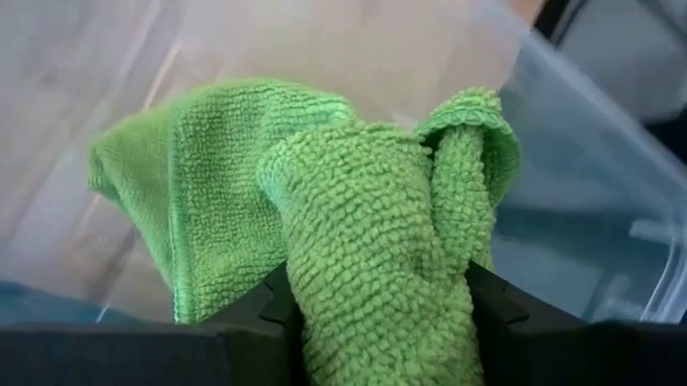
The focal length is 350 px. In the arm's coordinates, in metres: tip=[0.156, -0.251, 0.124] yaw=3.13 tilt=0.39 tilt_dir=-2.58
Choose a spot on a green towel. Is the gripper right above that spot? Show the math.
Green towel: at (375, 214)
Going straight down, the gripper lands at: (296, 197)
Offset right in the picture ≈ -0.015 m, ignoring height (the point only appears right of the landing spot because of the viewpoint)
Offset up in the picture ≈ 0.020 m, ignoring height (the point only appears below the landing spot because of the viewpoint)
Picture right, in the arm's axes = (cos(yaw), sin(yaw)) = (cos(3.13), sin(3.13)) = (-1.000, 0.012)
Picture up, in the arm's axes = (-sin(yaw), cos(yaw)) = (-0.012, -1.000)
Move = offset right × picture right + offset up × picture up = -0.015 × (-1.000, 0.012) + 0.020 × (-0.012, -1.000) = (0.015, -0.020) m
Target = tip + move = (0.156, -0.251) + (0.015, -0.020) = (0.171, -0.271) m
Length of the move = √(0.015² + (-0.020)²) = 0.025 m
Lined up (within 0.02 m)? 0.025 ≥ 0.02, so no
